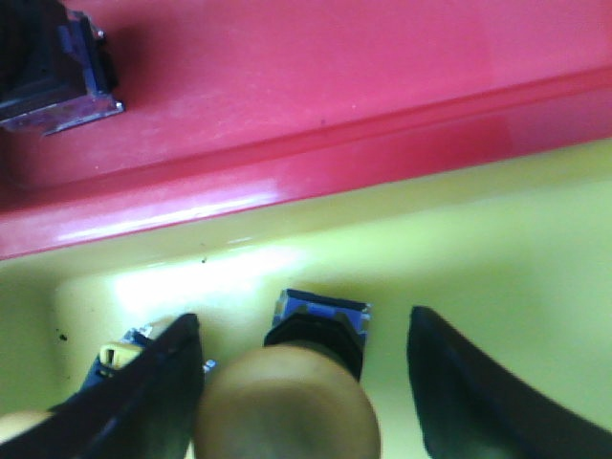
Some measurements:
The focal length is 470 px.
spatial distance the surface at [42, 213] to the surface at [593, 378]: 187mm
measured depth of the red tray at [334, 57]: 166mm
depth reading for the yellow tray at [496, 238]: 163mm
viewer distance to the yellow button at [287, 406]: 92mm
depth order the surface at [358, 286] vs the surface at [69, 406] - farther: The surface at [358, 286]
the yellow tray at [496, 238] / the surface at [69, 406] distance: 138mm
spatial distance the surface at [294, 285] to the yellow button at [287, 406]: 78mm
